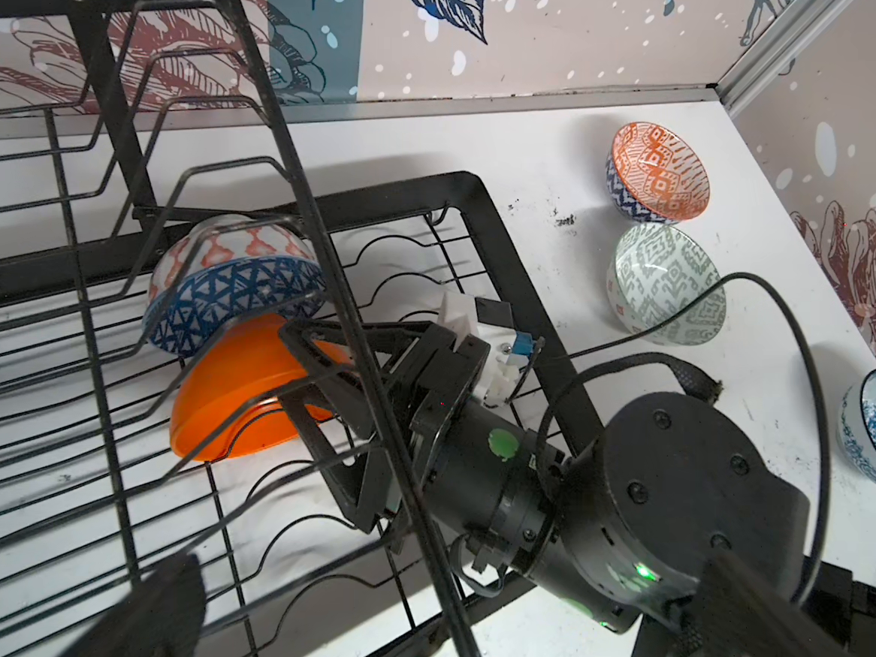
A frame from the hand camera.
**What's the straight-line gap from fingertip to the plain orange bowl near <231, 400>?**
Distance from the fingertips to the plain orange bowl near <231, 400>: 0.211 meters.

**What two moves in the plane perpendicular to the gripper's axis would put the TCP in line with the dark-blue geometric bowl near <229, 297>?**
In the gripper frame, pointing the fingers straight at the dark-blue geometric bowl near <229, 297> calls for a shift of 0.128 meters left and 0.055 meters down.

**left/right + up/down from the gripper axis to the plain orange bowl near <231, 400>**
Aligning the claw with the plain orange bowl near <231, 400> in the end effector's frame takes 0.113 meters left and 0.085 meters down.

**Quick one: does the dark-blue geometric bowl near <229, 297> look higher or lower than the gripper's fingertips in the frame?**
In the frame, the dark-blue geometric bowl near <229, 297> appears higher than the gripper's fingertips.

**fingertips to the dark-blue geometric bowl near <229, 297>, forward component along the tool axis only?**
The fingertips would draw level with the dark-blue geometric bowl near <229, 297> after a forward move of 0.209 meters.

